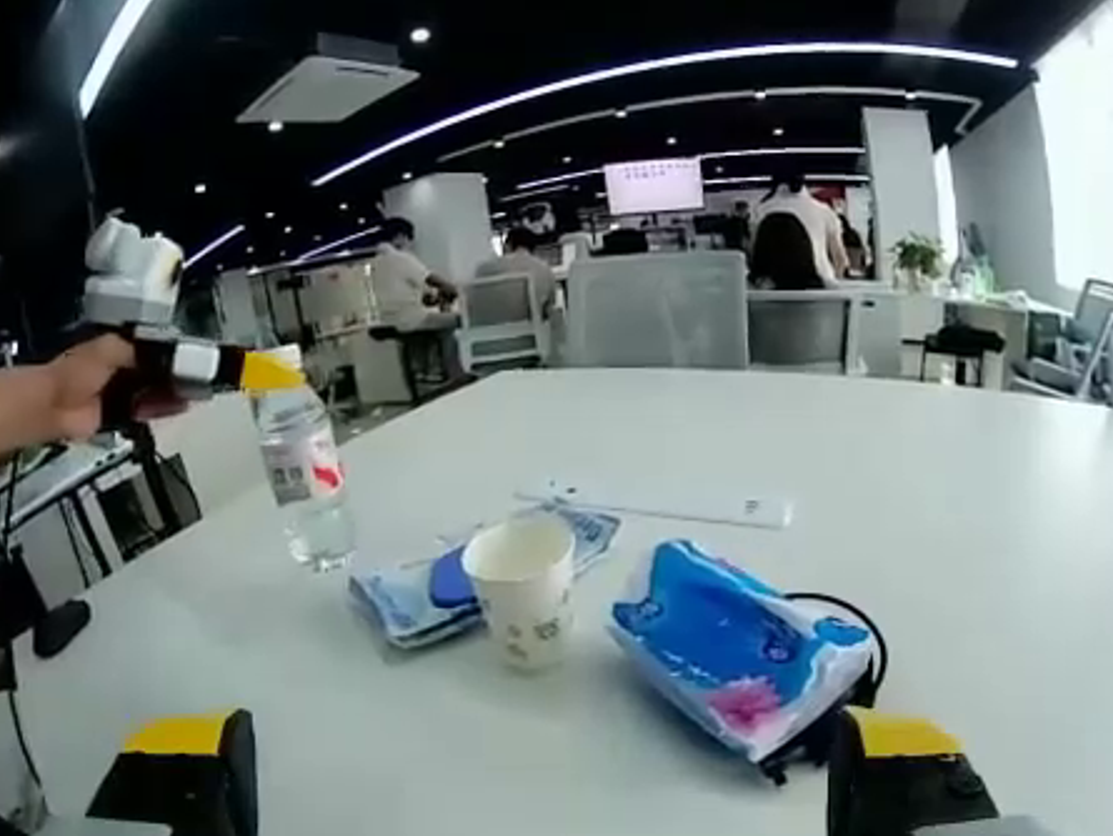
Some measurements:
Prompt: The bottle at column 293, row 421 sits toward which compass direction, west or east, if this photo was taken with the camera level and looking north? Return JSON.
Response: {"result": "west"}

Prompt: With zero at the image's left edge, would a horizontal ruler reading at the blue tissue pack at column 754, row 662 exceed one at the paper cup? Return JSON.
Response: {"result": "yes"}

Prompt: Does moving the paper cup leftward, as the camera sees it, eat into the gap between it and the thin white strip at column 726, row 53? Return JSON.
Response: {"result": "no"}

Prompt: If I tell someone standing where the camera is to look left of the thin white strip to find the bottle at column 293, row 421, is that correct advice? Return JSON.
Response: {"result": "yes"}

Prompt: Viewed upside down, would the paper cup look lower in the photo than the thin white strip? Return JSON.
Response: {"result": "no"}

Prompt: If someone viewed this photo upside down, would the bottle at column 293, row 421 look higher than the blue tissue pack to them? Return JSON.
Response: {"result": "no"}

